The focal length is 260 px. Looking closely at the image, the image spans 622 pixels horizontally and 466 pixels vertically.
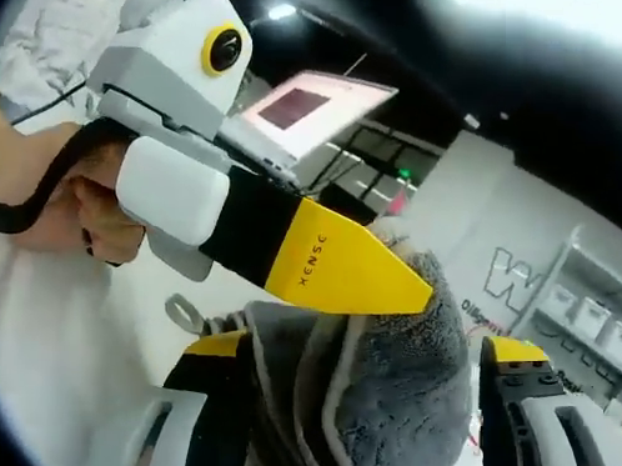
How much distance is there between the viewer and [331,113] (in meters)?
0.434

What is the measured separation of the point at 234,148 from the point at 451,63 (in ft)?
1.398

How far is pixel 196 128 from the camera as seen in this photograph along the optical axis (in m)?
0.113

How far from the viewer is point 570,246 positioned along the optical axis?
1.239 meters

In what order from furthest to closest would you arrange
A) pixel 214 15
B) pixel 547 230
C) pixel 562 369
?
pixel 547 230 > pixel 562 369 > pixel 214 15

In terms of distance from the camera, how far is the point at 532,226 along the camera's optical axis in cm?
194.7

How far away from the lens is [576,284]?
1444 millimetres

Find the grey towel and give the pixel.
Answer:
(400,387)

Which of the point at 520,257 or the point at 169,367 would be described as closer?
the point at 169,367

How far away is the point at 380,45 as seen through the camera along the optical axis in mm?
393

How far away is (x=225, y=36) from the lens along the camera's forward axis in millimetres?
91

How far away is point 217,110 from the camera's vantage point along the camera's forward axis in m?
0.119

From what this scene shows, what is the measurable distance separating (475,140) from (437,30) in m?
2.643

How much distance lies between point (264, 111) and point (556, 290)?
2.262 meters

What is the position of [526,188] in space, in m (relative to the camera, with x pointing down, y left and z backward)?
(-0.454, -2.237, -2.066)

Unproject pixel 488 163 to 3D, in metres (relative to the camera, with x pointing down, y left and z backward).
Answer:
(-0.732, -1.847, -2.245)

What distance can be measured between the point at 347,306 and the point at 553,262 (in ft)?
9.261

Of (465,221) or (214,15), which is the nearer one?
(214,15)
